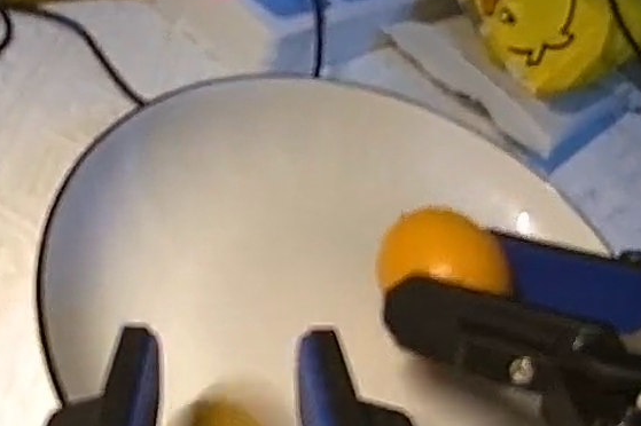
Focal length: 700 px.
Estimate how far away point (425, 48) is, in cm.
30.5
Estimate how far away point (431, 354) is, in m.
0.149
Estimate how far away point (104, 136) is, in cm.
18.8
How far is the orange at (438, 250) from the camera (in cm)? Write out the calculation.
Actual span ~ 3.1 cm
Edges: (378, 250), (500, 250)
Apparent span = 500 - 378 = 122 px
Distance = focal length * actual span / apparent span = 700 * 3.1 / 122 = 17.8 cm
